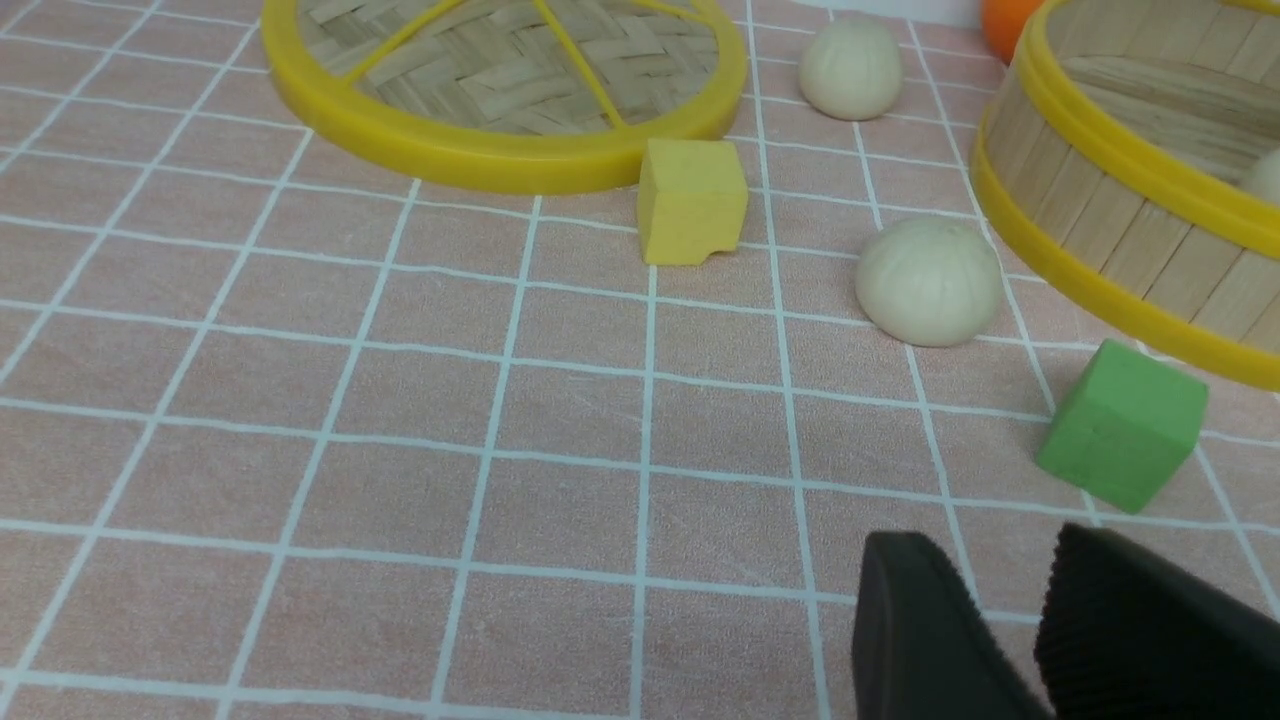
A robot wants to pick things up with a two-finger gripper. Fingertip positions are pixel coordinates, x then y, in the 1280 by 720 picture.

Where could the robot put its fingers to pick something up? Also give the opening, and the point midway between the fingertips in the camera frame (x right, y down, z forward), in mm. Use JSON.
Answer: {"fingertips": [[1017, 407], [1187, 492]], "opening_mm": 57, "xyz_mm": [151, 26, 301]}

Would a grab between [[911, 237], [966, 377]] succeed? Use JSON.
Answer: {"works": true}

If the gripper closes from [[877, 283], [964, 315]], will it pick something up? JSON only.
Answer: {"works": false, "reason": "too_narrow"}

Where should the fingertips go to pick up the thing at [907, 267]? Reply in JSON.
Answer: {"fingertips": [[828, 261], [1017, 340]]}

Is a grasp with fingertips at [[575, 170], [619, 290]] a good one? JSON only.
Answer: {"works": false, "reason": "misses"}

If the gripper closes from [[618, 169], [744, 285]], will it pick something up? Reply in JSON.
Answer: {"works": true}

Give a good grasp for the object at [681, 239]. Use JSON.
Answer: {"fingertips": [[611, 220], [753, 223]]}

